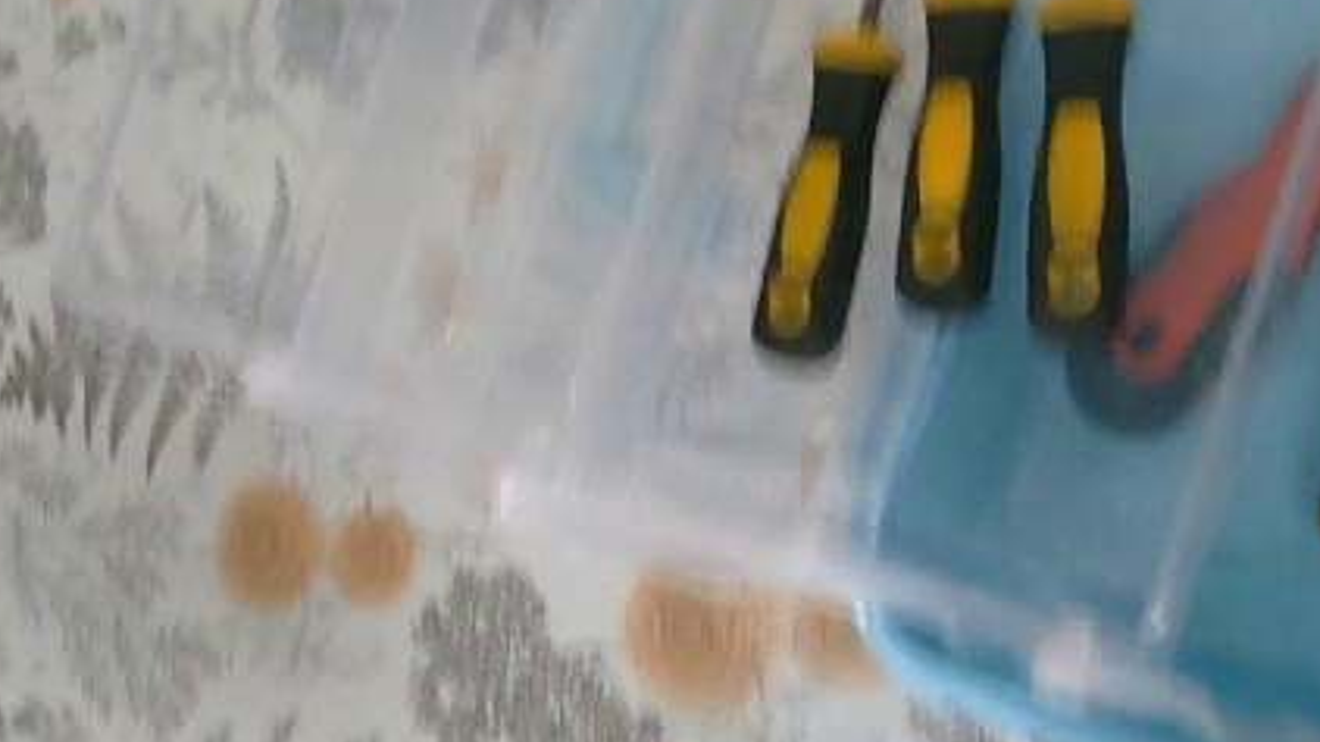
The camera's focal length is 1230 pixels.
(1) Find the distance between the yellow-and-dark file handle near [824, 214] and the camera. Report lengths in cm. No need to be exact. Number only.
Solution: 21
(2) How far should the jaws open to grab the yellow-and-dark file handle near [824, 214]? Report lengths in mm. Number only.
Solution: 14
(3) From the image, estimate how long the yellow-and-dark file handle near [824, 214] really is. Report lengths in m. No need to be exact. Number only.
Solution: 0.06
